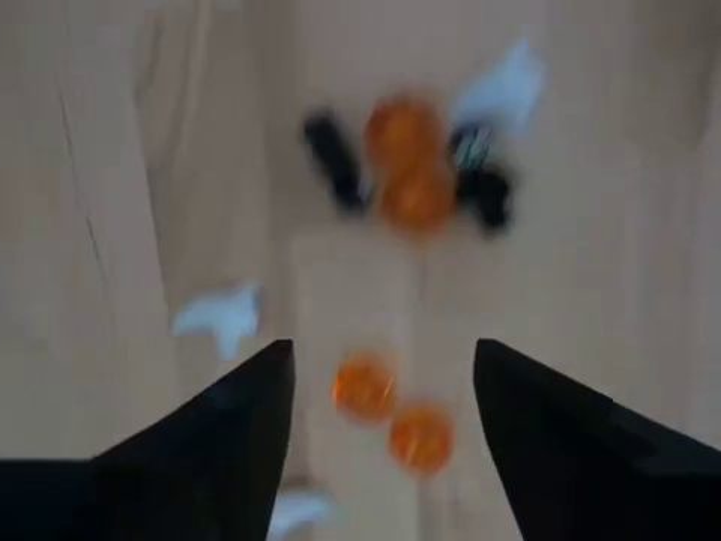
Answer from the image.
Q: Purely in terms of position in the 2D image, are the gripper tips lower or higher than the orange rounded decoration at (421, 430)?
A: In the 2D image, the gripper tips appear higher than the orange rounded decoration at (421, 430).
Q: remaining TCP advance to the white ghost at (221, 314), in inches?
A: Roughly 2.4 in ahead of the tips.
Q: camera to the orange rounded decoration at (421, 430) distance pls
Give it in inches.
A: The depth is 6.8 in.
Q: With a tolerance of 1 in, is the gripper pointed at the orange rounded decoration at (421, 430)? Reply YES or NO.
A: NO
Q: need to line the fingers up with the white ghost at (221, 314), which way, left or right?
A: The white ghost at (221, 314)? left.
